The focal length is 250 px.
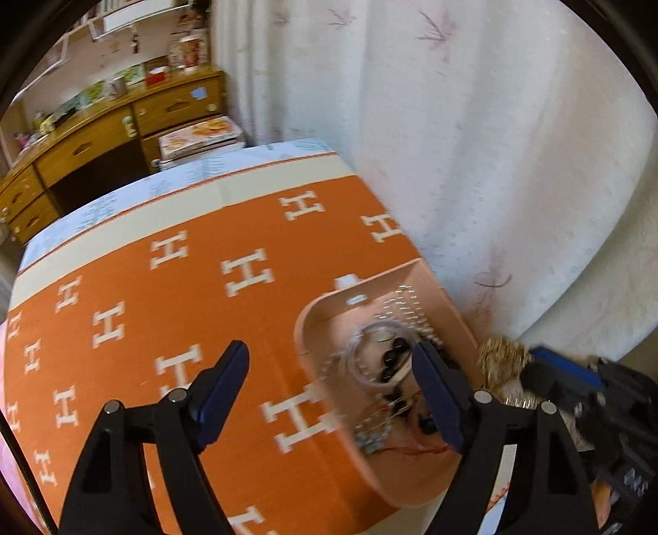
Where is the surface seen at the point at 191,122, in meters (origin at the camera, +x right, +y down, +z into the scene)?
(-0.508, -0.581, 0.705)

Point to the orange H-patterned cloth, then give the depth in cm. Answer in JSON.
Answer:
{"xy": [164, 288], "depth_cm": 22.6}

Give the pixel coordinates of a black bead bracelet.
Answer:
[391,358]

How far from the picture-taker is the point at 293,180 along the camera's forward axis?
339 millimetres

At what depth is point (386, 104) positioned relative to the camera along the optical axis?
9.35 inches

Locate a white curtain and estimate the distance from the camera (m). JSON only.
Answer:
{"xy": [472, 144], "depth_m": 0.185}

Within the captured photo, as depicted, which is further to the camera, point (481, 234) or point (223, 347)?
point (481, 234)

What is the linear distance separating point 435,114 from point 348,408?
0.914 feet

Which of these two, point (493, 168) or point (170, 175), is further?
point (170, 175)

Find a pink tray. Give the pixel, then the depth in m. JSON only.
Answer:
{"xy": [324, 321], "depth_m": 0.222}

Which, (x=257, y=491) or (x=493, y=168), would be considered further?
(x=493, y=168)

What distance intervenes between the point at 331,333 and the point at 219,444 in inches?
5.47

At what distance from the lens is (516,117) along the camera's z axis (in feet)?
0.44

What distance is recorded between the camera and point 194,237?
0.27m

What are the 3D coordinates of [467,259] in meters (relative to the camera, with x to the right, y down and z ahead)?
(0.168, -0.024, 0.272)

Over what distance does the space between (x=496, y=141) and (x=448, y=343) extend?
195 mm

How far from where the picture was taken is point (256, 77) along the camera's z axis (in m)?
0.48

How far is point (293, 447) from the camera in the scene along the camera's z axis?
0.17 meters

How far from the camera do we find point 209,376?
8.0 centimetres

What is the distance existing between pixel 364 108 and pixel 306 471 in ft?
1.30

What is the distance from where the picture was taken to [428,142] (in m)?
0.22
